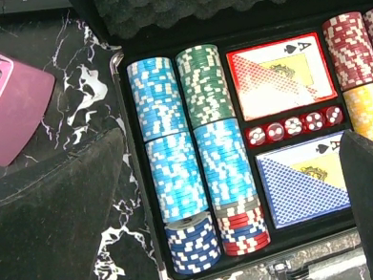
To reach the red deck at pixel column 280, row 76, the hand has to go right.
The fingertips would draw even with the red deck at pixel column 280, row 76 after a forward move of 16 cm.
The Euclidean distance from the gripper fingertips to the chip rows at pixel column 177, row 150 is 17 cm.
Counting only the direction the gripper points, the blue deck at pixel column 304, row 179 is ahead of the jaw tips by 7 cm.
